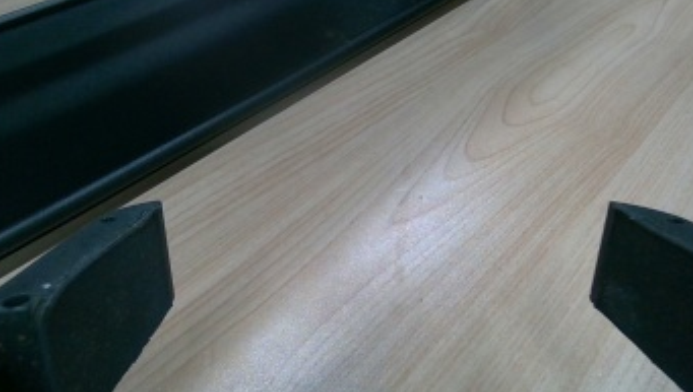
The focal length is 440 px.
foreground pick, the spot at pixel 411,137 vs the spot at pixel 444,74: The spot at pixel 411,137.
range the spot at pixel 657,49 to the spot at pixel 92,291: 37 cm.
the spot at pixel 92,291 depth value: 6 cm.
the spot at pixel 657,49/the spot at pixel 232,287 closer to camera: The spot at pixel 232,287.
